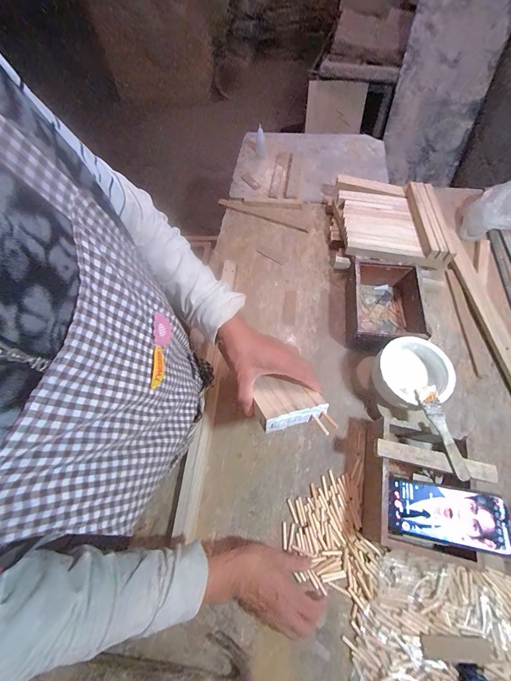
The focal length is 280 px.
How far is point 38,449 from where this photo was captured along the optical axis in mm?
200

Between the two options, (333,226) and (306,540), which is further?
(333,226)

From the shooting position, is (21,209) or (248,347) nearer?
(21,209)

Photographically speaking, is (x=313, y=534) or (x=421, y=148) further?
(x=421, y=148)

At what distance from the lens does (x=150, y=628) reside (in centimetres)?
32.7

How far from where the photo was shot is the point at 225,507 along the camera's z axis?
49.3cm

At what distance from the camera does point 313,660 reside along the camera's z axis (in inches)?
15.71

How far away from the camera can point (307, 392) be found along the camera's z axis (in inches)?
16.41

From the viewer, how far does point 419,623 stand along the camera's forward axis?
40.0cm

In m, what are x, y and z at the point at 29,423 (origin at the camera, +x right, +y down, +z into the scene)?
(-0.151, 0.056, 0.190)

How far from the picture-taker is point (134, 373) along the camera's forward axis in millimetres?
272

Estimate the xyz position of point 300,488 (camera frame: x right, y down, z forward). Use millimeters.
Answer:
(82, 268, 503)

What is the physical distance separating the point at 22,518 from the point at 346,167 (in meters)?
1.103

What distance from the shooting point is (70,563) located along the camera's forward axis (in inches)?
13.21

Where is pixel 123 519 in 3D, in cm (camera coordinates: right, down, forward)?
(-12.2, 16.6, 25.9)

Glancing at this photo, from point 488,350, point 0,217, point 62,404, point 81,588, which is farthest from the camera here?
point 488,350

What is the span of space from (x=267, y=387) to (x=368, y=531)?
0.300m

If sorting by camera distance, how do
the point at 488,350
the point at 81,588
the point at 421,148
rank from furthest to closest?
the point at 421,148
the point at 488,350
the point at 81,588

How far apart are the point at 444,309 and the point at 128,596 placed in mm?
787

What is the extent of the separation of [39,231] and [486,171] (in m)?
1.778

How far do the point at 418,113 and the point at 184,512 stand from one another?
2.076m

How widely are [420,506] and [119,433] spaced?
438mm

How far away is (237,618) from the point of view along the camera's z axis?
42.6cm
